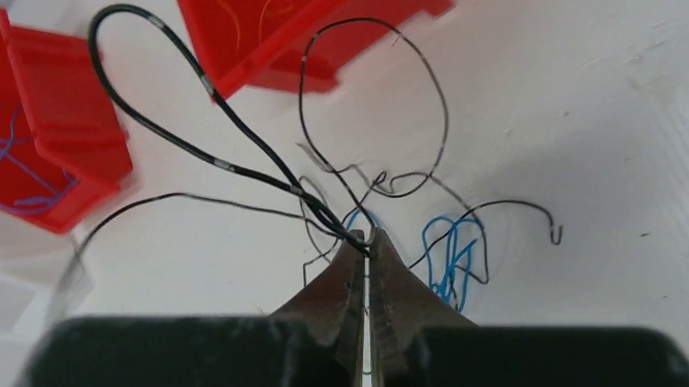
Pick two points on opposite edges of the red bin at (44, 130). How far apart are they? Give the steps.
Actual size: about 18.5 cm
Edges: (13, 26), (75, 224)
Size in pixels = sqrt((75 - 13)^2 + (224 - 26)^2) = 207 px
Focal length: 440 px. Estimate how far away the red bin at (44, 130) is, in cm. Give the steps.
Depth = focal length * actual size / size in pixels = 440 * 18.5 / 207 = 39.3 cm
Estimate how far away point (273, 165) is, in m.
0.339
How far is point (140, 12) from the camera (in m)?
0.403
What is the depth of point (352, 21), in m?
0.247
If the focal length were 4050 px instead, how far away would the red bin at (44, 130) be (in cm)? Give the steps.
Depth = focal length * actual size / size in pixels = 4050 * 18.5 / 207 = 362.0 cm
